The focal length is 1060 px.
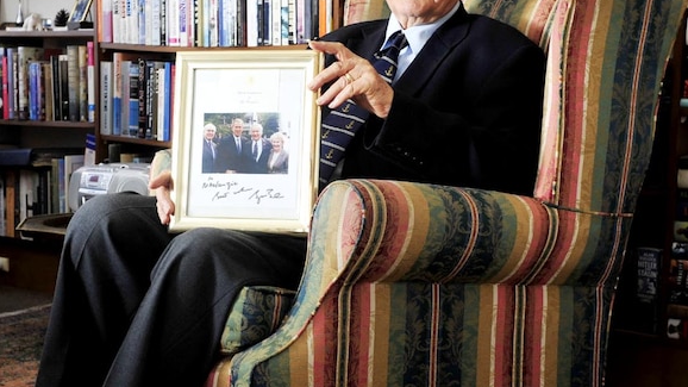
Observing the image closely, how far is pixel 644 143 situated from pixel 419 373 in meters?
0.57

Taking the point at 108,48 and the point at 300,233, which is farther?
the point at 108,48

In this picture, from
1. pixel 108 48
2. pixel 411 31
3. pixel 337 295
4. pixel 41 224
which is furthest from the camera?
pixel 108 48

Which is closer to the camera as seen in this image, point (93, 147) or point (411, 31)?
point (411, 31)

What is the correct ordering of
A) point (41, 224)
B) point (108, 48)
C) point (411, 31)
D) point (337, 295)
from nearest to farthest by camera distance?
1. point (337, 295)
2. point (411, 31)
3. point (41, 224)
4. point (108, 48)

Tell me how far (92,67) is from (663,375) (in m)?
2.02

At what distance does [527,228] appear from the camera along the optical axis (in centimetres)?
164

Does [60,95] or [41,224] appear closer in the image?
[41,224]

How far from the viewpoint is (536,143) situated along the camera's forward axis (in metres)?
1.81

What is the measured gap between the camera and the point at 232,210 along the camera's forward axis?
172 cm

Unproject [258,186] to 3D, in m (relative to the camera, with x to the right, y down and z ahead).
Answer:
(-0.14, -0.01, 1.70)

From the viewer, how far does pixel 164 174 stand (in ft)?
6.03

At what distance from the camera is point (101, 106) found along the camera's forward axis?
11.1 feet

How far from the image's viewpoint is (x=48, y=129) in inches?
153

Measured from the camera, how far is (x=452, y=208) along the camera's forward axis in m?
1.56

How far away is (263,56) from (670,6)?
717 mm

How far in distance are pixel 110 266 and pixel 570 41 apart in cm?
85

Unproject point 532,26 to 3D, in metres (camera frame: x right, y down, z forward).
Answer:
(0.35, -0.31, 1.97)

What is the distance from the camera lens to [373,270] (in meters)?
1.52

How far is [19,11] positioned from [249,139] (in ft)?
7.99

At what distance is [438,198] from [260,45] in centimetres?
160

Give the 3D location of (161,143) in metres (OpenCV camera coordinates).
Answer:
(-0.56, -0.15, 3.23)

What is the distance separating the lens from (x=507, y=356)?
5.56ft
